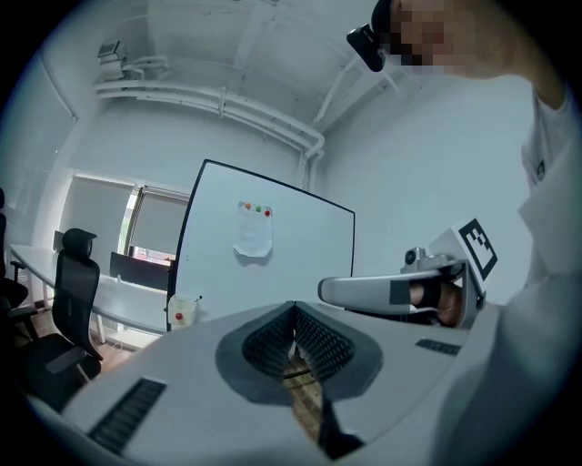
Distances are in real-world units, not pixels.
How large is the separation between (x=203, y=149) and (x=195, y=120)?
20.33 inches

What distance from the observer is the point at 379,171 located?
1194mm

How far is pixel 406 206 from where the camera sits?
931mm

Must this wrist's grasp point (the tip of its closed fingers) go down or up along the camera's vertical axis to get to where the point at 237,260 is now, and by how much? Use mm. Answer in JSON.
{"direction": "down", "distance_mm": 91}

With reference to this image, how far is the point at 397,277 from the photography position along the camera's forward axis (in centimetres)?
9.2

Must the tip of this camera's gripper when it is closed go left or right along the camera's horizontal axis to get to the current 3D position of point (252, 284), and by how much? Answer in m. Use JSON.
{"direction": "left", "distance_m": 0.223}

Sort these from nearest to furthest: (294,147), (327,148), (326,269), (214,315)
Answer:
(214,315) < (326,269) < (294,147) < (327,148)

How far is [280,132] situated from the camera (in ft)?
4.999

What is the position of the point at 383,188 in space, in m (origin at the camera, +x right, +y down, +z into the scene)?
(0.870, -0.424, 1.141)

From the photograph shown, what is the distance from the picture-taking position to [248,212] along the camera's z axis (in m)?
0.736

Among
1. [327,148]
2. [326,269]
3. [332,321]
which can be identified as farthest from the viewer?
[327,148]

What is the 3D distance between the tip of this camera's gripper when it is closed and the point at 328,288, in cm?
2.5

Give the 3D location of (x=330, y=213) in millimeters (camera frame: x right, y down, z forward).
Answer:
(293, -150, 1020)

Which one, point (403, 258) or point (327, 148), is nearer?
point (403, 258)

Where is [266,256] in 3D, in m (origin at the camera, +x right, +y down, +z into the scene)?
(-0.142, 0.130, 0.759)

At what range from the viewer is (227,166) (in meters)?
0.706

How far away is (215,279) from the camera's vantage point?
62.0 cm

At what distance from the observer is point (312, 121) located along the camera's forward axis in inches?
61.77

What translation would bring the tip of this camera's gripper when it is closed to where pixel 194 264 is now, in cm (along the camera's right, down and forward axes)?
(-48.6, 10.0, 47.1)

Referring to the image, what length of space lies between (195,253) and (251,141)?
162.8cm

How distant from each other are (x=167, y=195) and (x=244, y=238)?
4.289 ft

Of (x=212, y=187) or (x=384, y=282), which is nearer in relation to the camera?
(x=384, y=282)

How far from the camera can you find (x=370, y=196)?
1.257 metres

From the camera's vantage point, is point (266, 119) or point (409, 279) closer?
point (409, 279)

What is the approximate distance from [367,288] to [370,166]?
5.368ft

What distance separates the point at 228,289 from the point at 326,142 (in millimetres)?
2579

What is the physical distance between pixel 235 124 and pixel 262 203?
5.181 feet
